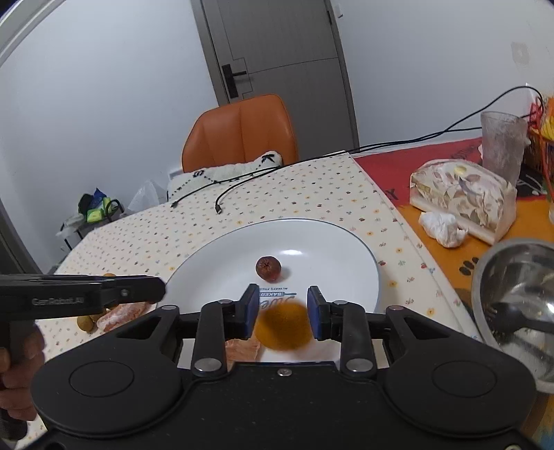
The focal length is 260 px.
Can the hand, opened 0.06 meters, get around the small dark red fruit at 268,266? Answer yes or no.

Yes.

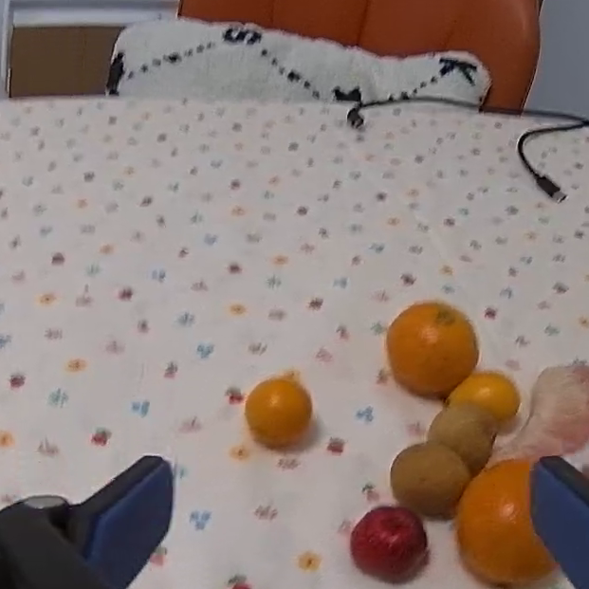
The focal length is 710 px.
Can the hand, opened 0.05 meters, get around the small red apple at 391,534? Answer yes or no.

Yes.

